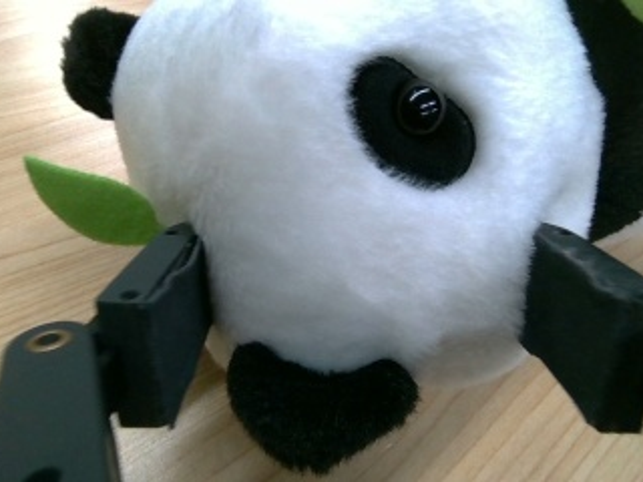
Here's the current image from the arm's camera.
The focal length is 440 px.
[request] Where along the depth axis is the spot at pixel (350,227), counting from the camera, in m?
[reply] 0.08 m
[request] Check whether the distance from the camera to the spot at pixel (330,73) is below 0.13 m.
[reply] Yep
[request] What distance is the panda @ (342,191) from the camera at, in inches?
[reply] 3 in
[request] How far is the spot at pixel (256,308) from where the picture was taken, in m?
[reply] 0.08 m
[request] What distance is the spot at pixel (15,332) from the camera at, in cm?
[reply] 13 cm
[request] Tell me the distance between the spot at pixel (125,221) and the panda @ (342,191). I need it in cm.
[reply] 6 cm
